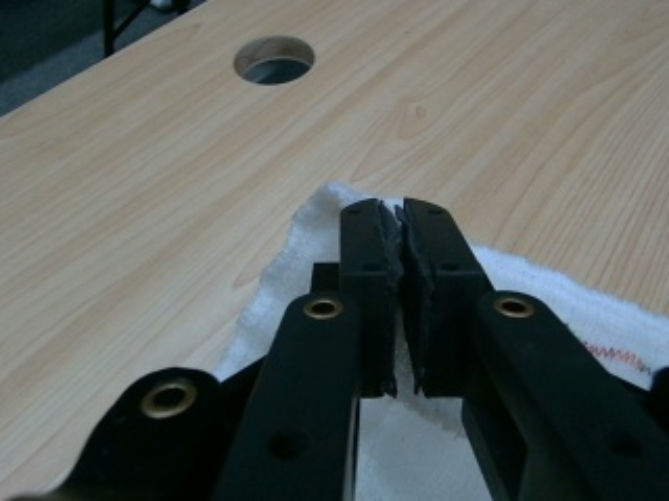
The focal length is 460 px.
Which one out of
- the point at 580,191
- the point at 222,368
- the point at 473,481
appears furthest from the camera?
the point at 580,191

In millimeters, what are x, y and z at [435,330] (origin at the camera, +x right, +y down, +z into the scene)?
(19, 15, 84)

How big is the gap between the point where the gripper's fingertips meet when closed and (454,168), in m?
0.133

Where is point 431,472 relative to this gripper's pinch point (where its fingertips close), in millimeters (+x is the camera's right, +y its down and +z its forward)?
(22, 80, 43)

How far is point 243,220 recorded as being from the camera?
0.214 meters

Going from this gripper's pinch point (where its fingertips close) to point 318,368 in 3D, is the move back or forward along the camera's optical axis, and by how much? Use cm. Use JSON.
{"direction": "back", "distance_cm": 4.3}

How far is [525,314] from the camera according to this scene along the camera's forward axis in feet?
0.244

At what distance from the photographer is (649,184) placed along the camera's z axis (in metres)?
0.213

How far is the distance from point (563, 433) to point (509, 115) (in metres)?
0.226

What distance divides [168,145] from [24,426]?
143mm

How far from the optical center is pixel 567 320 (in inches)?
6.76

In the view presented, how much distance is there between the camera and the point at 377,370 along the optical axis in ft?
0.286

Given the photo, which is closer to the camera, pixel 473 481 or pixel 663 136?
pixel 473 481

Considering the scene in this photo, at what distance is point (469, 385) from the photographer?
0.083 metres

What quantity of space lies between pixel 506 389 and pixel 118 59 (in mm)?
307

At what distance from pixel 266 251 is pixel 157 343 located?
0.058 meters

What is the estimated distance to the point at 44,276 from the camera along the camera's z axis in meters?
0.203

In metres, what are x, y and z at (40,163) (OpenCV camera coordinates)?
(-0.151, -0.045, 0.241)

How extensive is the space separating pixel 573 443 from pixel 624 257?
0.174 m

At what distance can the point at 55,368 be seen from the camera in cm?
18.0

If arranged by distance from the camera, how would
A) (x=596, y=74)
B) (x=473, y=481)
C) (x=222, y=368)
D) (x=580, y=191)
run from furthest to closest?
(x=596, y=74) → (x=580, y=191) → (x=222, y=368) → (x=473, y=481)

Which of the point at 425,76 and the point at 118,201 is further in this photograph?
the point at 425,76

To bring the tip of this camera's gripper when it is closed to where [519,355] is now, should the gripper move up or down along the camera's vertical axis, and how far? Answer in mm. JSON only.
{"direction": "down", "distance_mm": 20}

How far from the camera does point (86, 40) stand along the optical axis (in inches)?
57.22

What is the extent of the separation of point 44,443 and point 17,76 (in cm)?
157.6

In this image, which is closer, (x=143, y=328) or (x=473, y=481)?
(x=473, y=481)

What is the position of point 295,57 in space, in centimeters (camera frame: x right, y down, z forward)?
(-2.5, -12.5, 29.5)
